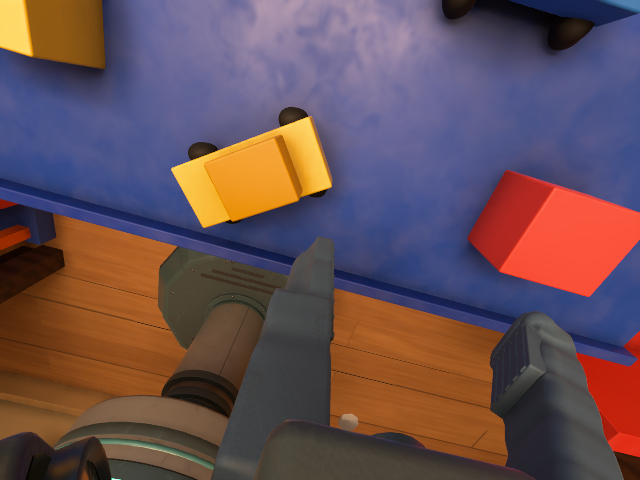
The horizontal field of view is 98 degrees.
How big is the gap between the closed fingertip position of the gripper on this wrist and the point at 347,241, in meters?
0.171

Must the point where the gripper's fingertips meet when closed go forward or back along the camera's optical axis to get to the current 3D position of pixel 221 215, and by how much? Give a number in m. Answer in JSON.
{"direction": "forward", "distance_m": 0.109}

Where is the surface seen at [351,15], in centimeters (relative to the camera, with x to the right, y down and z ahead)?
(2.6, -18.6, 23.0)

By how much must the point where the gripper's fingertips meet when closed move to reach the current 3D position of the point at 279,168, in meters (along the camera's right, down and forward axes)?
(-0.034, -0.067, 0.057)

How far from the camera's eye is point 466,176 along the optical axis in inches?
11.03

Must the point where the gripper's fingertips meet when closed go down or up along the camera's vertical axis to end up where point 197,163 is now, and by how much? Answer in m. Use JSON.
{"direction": "up", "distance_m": 0.080}

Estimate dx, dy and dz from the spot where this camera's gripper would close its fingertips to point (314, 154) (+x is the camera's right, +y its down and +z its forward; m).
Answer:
(-0.009, -0.085, 0.081)

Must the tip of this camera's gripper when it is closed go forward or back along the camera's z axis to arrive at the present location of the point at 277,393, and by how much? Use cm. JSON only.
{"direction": "back", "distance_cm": 9.1}

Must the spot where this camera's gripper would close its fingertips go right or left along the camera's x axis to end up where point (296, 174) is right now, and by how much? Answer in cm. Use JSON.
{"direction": "left", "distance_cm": 2.4}

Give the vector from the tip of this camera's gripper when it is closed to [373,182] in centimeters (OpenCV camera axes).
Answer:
(5.1, -7.4, 13.8)

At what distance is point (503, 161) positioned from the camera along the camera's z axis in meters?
0.272

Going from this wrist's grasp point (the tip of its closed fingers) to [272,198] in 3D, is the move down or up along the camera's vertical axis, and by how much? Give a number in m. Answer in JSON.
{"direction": "up", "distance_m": 0.047}

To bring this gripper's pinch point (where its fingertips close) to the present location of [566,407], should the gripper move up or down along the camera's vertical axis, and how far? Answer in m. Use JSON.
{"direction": "down", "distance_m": 0.037}

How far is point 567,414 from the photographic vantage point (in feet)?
0.270

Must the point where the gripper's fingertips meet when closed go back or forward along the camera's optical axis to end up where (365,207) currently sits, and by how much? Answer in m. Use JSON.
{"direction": "forward", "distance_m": 0.150}

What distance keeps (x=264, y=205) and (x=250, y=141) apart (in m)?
0.056

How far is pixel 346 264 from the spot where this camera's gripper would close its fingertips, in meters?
0.184

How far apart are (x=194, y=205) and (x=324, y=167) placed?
0.409 feet

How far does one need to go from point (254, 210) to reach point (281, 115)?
9.0cm

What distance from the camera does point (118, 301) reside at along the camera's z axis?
105.2 cm
